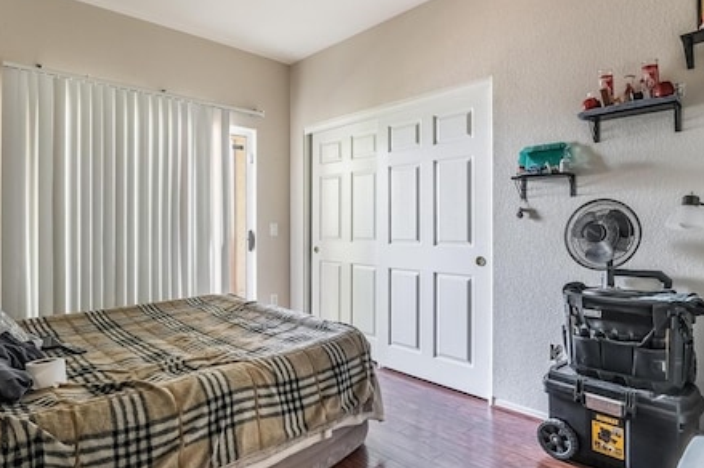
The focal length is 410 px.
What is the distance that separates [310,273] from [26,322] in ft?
7.82

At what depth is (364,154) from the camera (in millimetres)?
3546

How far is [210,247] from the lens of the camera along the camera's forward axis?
340 cm

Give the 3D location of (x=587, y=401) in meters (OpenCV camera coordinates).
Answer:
(1.07, 0.77, 2.06)

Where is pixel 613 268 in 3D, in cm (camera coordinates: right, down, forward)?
(129, 17, 223)

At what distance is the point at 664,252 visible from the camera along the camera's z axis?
86.5 inches

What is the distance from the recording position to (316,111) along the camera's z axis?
12.6ft

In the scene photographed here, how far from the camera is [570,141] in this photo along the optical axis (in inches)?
96.3

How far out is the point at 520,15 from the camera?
2.60 m

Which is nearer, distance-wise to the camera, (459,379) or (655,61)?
(655,61)

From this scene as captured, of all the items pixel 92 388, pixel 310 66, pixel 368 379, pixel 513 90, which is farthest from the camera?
pixel 310 66

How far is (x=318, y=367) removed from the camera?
1.83 m

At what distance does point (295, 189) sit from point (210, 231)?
102cm

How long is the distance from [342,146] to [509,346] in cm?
210

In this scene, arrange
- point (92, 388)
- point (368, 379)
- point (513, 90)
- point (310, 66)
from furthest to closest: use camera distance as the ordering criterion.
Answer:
1. point (310, 66)
2. point (513, 90)
3. point (368, 379)
4. point (92, 388)

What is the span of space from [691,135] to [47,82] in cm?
370

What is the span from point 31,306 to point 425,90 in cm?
313

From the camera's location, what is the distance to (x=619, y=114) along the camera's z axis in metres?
2.25

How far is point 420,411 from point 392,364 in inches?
28.8

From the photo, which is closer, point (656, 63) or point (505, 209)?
point (656, 63)

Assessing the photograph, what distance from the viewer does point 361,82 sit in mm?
3466

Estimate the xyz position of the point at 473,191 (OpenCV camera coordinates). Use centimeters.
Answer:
(79, -29, 287)

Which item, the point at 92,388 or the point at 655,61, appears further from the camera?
the point at 655,61
